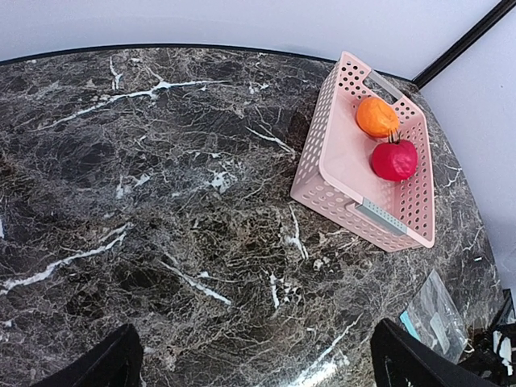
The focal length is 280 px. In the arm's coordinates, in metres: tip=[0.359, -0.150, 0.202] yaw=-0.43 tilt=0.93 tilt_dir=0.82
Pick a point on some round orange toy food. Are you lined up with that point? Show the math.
Round orange toy food: at (376, 118)
Where the gripper would land, going straight down: (183, 325)
Error right in the image ≈ 0.283 m
Error up in the image ≈ 0.308 m
Image right, in the arm's axes = (cos(yaw), sin(yaw)) = (cos(-0.43), sin(-0.43)) = (0.909, -0.417)
Image up, in the arm's axes = (-sin(yaw), cos(yaw)) = (0.417, 0.909)
Move = error right * image right + error up * image up = 0.283 * (0.909, -0.417) + 0.308 * (0.417, 0.909) = (0.386, 0.162) m
Goal = tip + move = (0.359, -0.150) + (0.386, 0.162) = (0.745, 0.012) m
Distance to move = sqrt(0.386^2 + 0.162^2) = 0.419 m
Lined up (within 0.02 m)? 0.419 >= 0.02, so no
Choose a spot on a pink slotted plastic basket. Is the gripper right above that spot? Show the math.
Pink slotted plastic basket: at (366, 209)
Where the gripper would land, going straight down: (183, 325)
Error right in the image ≈ 0.177 m
Error up in the image ≈ 0.118 m
Image right, in the arm's axes = (cos(yaw), sin(yaw)) = (cos(-0.43), sin(-0.43)) = (0.909, -0.417)
Image up, in the arm's axes = (-sin(yaw), cos(yaw)) = (0.417, 0.909)
Move = error right * image right + error up * image up = 0.177 * (0.909, -0.417) + 0.118 * (0.417, 0.909) = (0.210, 0.033) m
Goal = tip + move = (0.359, -0.150) + (0.210, 0.033) = (0.569, -0.117) m
Distance to move = sqrt(0.210^2 + 0.033^2) = 0.213 m
Lined up (within 0.02 m)? 0.213 >= 0.02, so no
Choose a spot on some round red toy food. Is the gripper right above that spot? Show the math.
Round red toy food: at (395, 157)
Where the gripper would land, going straight down: (183, 325)
Error right in the image ≈ 0.289 m
Error up in the image ≈ 0.226 m
Image right, in the arm's axes = (cos(yaw), sin(yaw)) = (cos(-0.43), sin(-0.43)) = (0.909, -0.417)
Image up, in the arm's axes = (-sin(yaw), cos(yaw)) = (0.417, 0.909)
Move = error right * image right + error up * image up = 0.289 * (0.909, -0.417) + 0.226 * (0.417, 0.909) = (0.357, 0.085) m
Goal = tip + move = (0.359, -0.150) + (0.357, 0.085) = (0.716, -0.065) m
Distance to move = sqrt(0.357^2 + 0.085^2) = 0.367 m
Lined up (within 0.02 m)? 0.367 >= 0.02, so no
